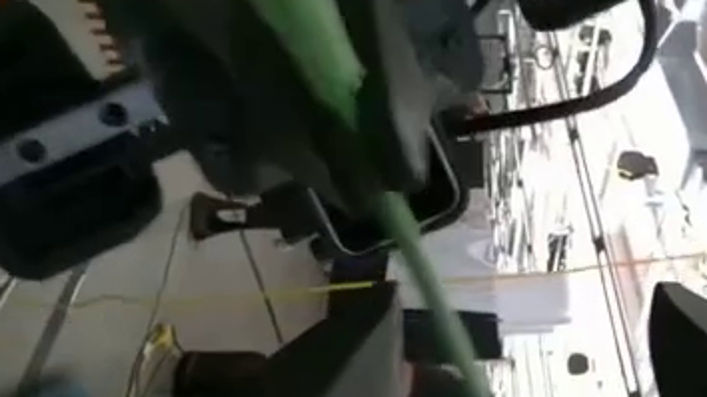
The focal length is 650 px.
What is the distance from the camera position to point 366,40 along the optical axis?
4.66 inches

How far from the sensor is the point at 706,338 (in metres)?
0.08

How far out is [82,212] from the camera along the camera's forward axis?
183 millimetres

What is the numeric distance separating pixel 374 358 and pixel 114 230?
0.12 m

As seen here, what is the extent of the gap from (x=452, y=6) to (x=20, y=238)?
122 mm

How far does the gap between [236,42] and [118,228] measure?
77mm

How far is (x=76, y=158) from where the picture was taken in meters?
0.18

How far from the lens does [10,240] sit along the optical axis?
175 mm

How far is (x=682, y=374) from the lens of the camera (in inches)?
3.35

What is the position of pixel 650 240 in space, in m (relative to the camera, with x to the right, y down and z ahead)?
(1.607, 0.228, 3.300)

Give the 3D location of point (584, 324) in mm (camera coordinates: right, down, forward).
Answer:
(1287, 706, 3456)

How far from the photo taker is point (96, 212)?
184 millimetres

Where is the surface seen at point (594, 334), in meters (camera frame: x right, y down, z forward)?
(1.334, 0.757, 3.423)

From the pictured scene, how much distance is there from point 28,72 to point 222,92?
5.3cm

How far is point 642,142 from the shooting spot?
3449 mm

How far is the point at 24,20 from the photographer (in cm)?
17.1
